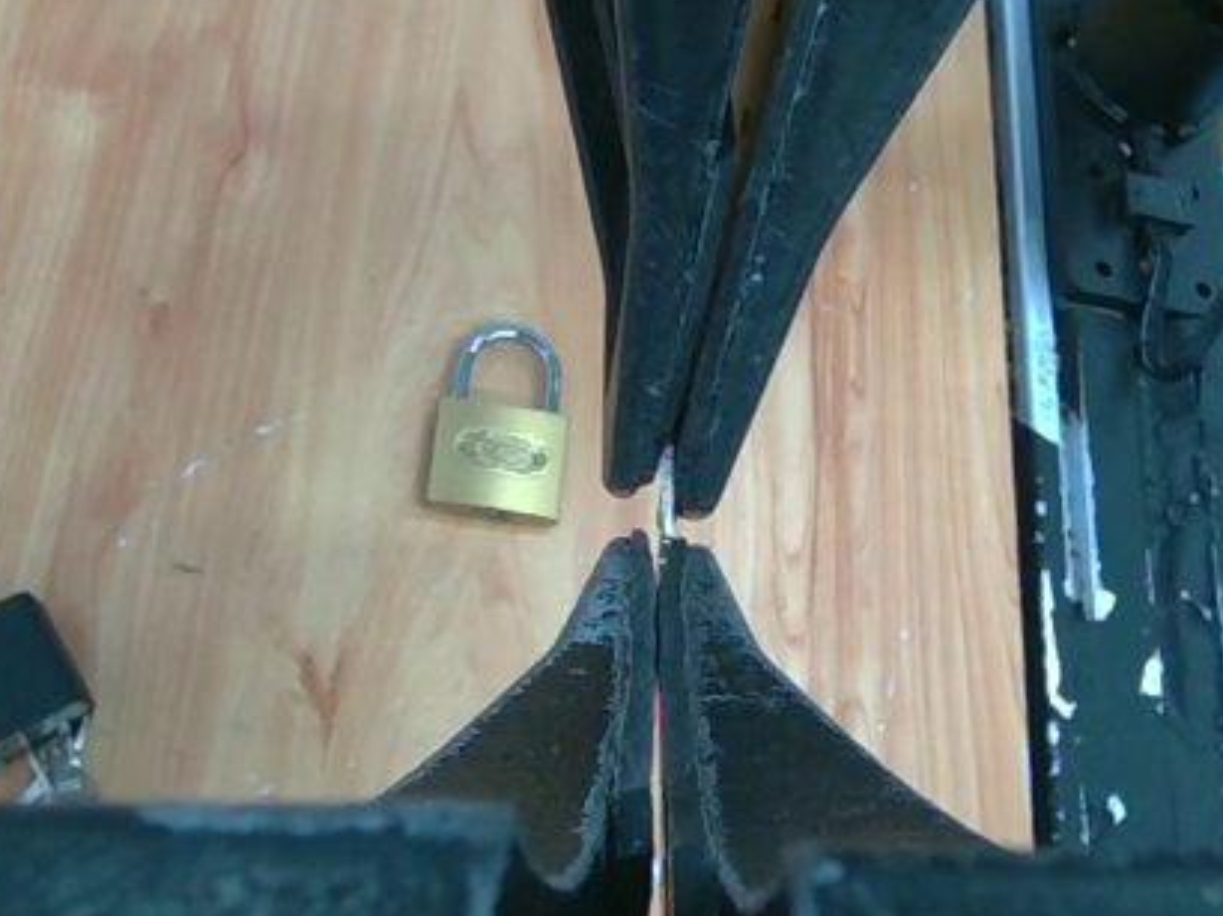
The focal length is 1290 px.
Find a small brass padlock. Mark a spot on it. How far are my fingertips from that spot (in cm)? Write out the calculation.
Where the fingertips would meet: pixel (661, 570), depth ≈ 14.9 cm
Small brass padlock: pixel (496, 443), depth ≈ 35.8 cm
Ahead = object depth - fingertip depth = 35.8 - 14.9 = 20.9 cm
Right of the fingertips ≈ -4.8 cm
Down from the fingertips ≈ -1.1 cm
Straight-line distance = √(ahead² + right² + down²) = √(20.9² + (-4.8)² + (-1.1)²) = 21.5 cm
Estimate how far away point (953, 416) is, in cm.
41.4
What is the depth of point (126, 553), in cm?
32.8
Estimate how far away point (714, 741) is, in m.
0.09
